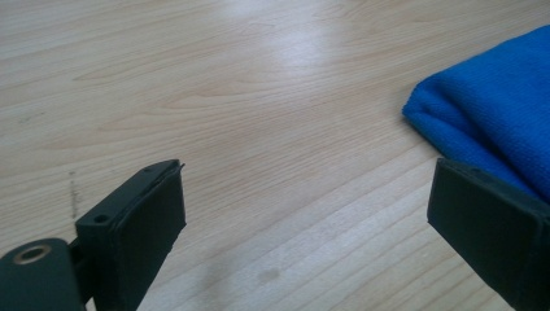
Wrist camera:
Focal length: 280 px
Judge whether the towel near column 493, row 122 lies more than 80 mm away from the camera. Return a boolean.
true
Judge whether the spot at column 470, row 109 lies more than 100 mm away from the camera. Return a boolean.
true
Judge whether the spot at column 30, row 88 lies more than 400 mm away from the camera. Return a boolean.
false
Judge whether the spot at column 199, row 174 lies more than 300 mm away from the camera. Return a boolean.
false
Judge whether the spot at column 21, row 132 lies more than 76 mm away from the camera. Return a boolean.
true
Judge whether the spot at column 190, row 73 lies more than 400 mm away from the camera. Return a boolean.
false
